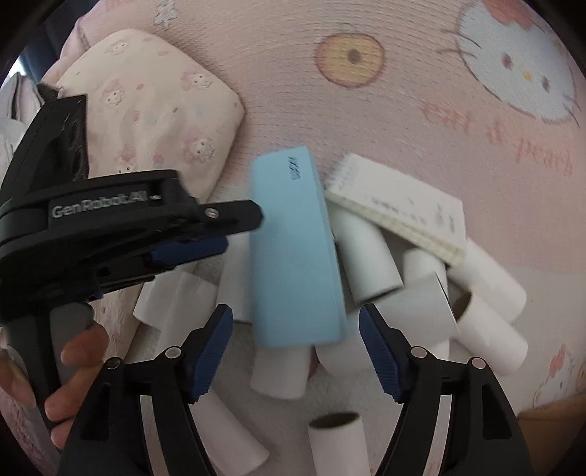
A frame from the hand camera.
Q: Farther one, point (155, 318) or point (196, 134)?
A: point (196, 134)
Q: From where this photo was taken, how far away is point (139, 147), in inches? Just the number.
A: 7.9
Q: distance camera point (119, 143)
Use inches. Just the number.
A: 7.4
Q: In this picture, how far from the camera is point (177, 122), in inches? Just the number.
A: 8.5
